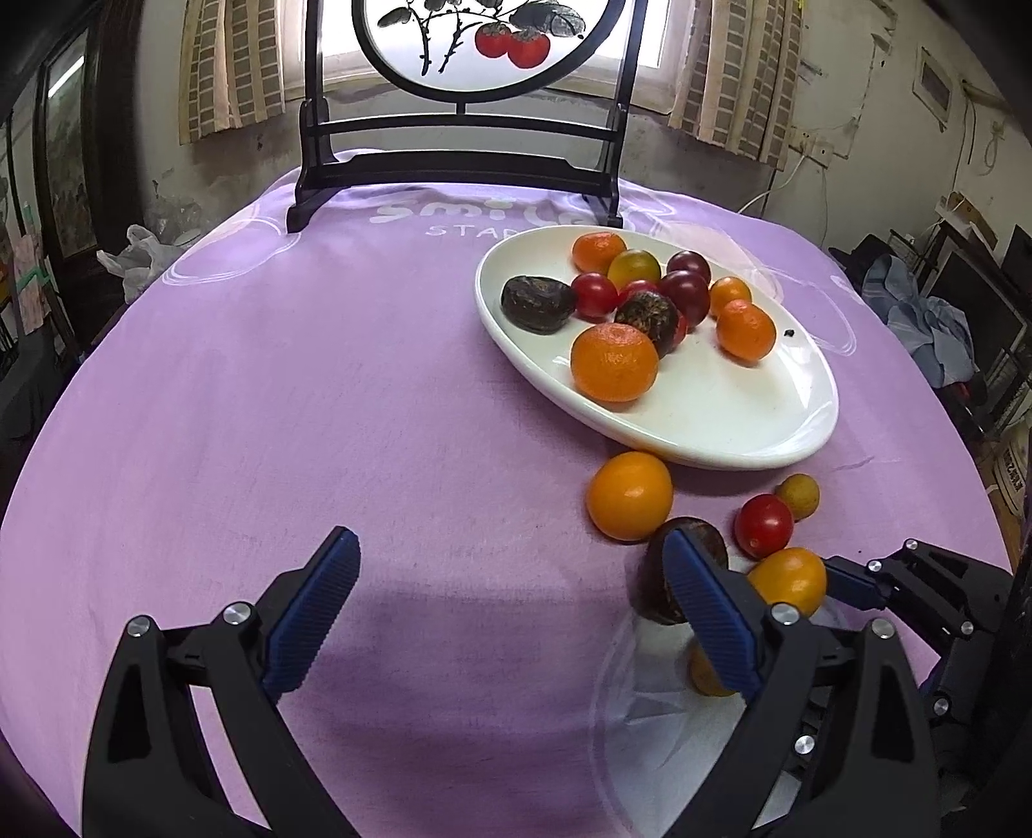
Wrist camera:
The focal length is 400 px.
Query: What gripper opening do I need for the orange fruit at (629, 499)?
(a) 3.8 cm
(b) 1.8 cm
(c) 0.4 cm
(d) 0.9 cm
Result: a
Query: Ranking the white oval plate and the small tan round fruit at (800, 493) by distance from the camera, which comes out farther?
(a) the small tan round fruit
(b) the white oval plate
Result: b
